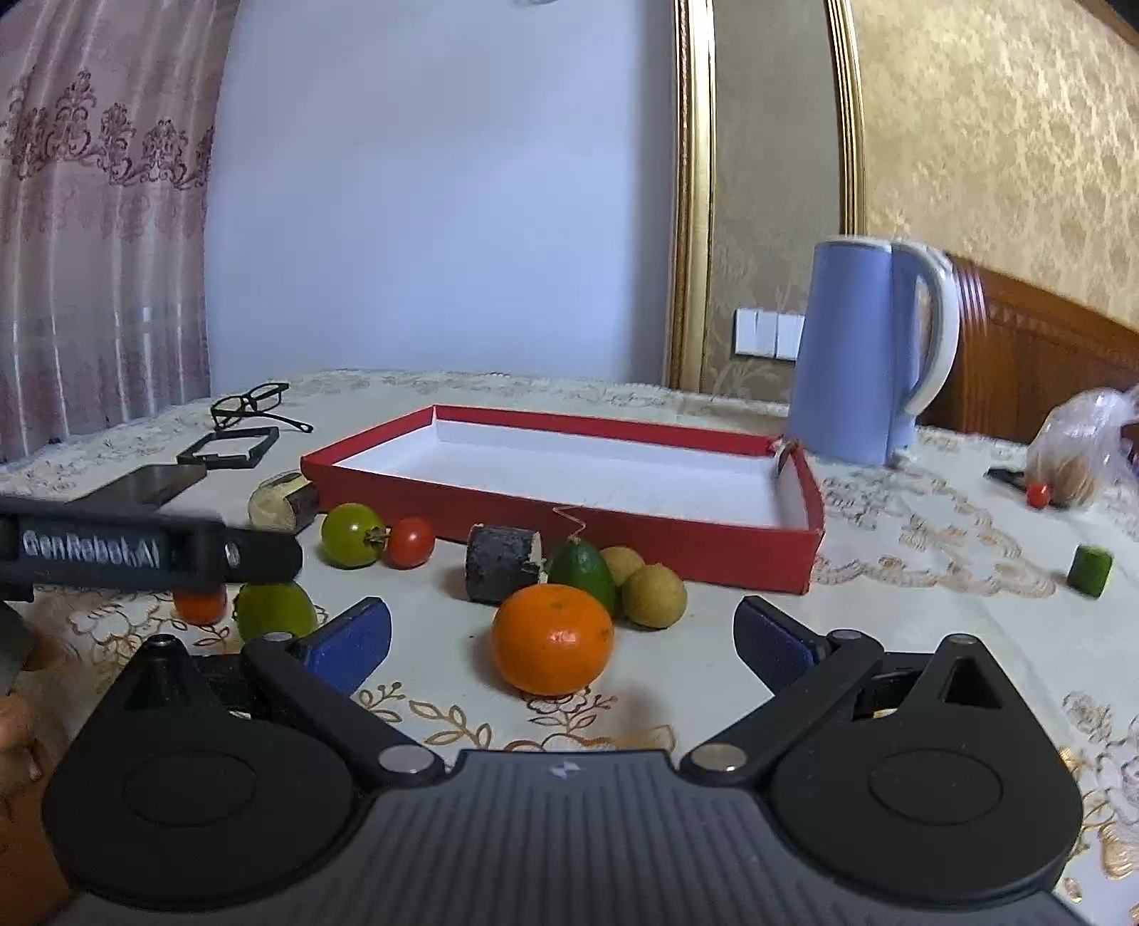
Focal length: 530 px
Which of the red tomato near 413,538 or the blue kettle has the larger y coordinate if y increases downward in the image?
The red tomato.

Suppose a radar at the camera lens pinged once. Would the echo off the blue kettle arrive after the echo off the red tomato near 413,538?
Yes.

Counting sideways only, which of the red tomato near 413,538 or the blue kettle sits farther from the right side of the frame?
The red tomato.

If an editor dragged the two together until they overlapped, respecting occlusion by depth, which of the red tomato near 413,538 or the blue kettle would stay fully visible?
The red tomato.

To have a horizontal scan of the image reach the red tomato near 413,538 only after the blue kettle, should it begin at the right or left edge?
Right.

If pixel rows were numbered from the bottom of the photo upward, which of the blue kettle or the red tomato near 413,538 would sit on a lower-numbered row?
The red tomato.

